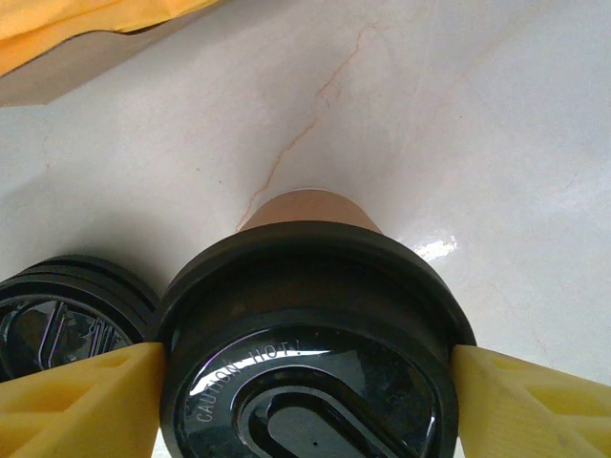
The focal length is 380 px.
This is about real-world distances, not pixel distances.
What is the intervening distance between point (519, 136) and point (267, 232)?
134 millimetres

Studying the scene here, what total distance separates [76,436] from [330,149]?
13.6cm

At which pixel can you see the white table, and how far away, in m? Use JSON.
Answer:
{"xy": [458, 114], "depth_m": 0.159}

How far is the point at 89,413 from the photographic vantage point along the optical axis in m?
0.061

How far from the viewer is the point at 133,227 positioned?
18.2 centimetres

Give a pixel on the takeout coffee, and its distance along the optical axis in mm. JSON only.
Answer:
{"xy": [305, 315], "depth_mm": 73}

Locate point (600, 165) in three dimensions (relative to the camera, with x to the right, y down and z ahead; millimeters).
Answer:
(133, -28, 166)

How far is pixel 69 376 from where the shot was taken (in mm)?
73

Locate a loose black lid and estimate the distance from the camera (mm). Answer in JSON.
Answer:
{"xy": [57, 320], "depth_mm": 167}

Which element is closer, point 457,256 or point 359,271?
point 359,271

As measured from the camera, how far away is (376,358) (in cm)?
7.6

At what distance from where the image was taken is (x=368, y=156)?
0.547 ft

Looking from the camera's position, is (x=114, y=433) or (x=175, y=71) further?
(x=175, y=71)

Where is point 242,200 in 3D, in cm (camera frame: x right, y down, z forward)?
(-2.9, -1.3, 17.6)

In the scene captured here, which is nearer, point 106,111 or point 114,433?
point 114,433

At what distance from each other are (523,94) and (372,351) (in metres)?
0.138

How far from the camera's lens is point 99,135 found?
0.166m

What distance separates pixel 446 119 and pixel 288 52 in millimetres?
72

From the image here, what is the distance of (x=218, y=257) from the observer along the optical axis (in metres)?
0.085

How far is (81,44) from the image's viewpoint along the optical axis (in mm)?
117

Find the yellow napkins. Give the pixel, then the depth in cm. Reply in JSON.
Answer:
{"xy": [76, 23], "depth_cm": 10.8}
